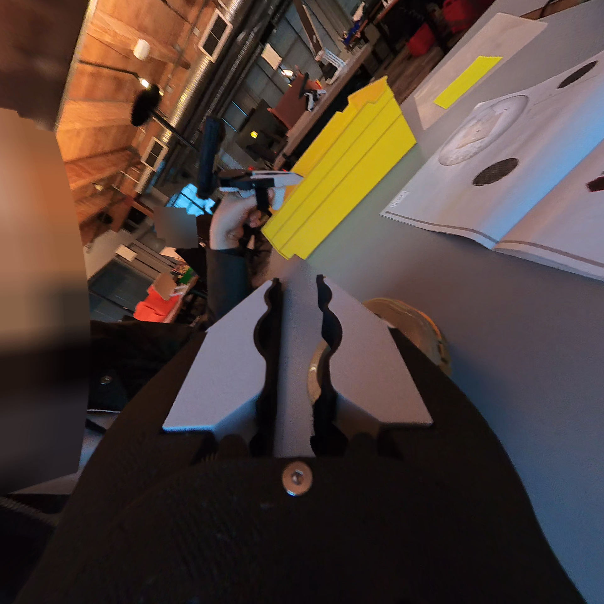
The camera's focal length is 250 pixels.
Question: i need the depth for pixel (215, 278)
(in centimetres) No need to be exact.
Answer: 48 centimetres

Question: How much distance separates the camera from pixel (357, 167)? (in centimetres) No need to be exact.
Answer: 41 centimetres

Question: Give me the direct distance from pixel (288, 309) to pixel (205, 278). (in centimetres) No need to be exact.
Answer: 250 centimetres

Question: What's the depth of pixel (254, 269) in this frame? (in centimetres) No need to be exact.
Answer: 382 centimetres

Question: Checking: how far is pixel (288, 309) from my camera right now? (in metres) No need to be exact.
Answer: 0.42 metres

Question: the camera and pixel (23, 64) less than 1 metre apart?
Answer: nope

